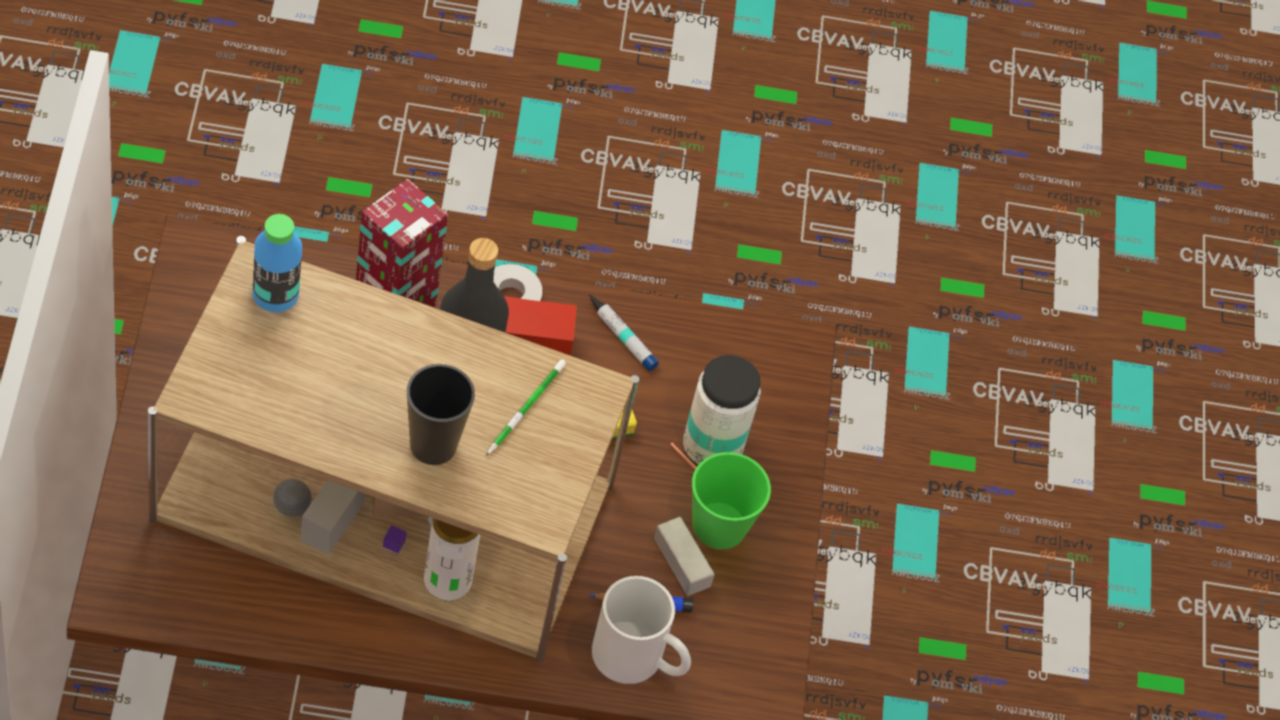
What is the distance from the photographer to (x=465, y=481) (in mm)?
3169

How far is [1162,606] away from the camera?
4174 millimetres

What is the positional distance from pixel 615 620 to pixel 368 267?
0.49 metres

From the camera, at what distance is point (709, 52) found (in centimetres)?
461.3

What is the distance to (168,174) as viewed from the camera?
4355mm

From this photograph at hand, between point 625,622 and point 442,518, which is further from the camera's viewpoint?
point 625,622

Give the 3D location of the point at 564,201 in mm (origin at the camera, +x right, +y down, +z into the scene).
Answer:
(-110, -232, 4421)

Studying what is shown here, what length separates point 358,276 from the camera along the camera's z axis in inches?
136.54

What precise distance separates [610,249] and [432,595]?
114.8cm

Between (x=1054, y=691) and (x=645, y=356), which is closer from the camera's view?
(x=645, y=356)

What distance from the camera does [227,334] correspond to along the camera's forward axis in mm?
3231

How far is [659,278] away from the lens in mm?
4368

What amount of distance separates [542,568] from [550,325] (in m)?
0.30

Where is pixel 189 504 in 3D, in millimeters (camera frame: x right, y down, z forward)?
(-499, 160, 3355)

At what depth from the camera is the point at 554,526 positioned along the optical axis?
315.3 centimetres

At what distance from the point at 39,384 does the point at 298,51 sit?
136.2 cm

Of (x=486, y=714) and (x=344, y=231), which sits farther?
(x=344, y=231)
